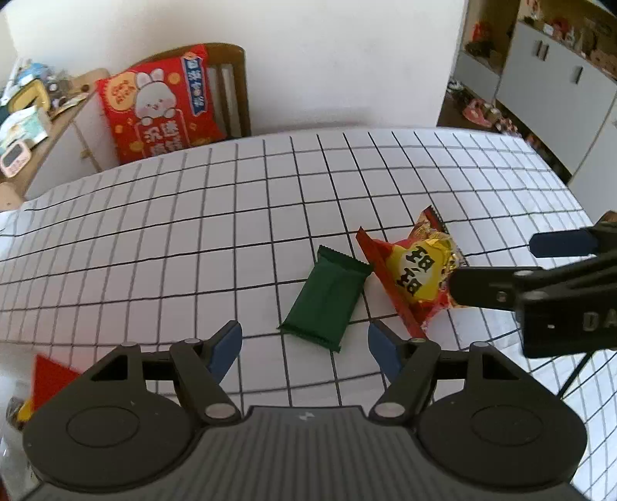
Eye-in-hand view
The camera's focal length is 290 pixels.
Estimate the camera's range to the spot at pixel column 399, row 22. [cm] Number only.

70

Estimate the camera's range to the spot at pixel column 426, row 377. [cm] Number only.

7

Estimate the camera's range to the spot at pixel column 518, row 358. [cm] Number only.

21

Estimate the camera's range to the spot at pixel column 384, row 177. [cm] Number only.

33

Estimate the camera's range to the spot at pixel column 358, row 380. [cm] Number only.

21

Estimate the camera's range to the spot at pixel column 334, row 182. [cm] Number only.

33

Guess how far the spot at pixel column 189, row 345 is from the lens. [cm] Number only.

9

